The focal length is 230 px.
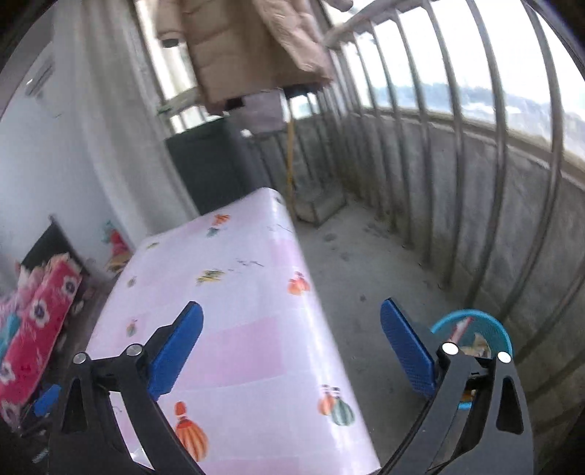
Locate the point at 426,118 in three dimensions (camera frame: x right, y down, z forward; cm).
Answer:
(43.2, -38.4, 54.3)

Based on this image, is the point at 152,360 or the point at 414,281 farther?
the point at 414,281

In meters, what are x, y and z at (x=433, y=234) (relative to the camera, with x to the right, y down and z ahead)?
(0.564, -0.020, 0.763)

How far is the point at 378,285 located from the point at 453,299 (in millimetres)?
315

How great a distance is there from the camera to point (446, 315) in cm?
61.6

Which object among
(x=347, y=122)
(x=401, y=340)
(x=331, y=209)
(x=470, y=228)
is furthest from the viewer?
(x=331, y=209)

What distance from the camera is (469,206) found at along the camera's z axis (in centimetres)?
55.2

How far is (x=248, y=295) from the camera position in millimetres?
351

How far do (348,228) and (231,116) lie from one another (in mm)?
874

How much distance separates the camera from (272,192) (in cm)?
73.1

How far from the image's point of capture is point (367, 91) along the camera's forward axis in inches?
32.05

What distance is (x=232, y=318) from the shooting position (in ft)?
1.050

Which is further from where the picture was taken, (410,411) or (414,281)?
(414,281)

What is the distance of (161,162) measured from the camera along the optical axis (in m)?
0.898

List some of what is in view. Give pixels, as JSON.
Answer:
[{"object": "railing", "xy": [501, 128]}]

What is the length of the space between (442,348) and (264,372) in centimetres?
22.3

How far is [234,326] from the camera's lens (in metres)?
0.305

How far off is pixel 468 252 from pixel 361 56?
0.888 m
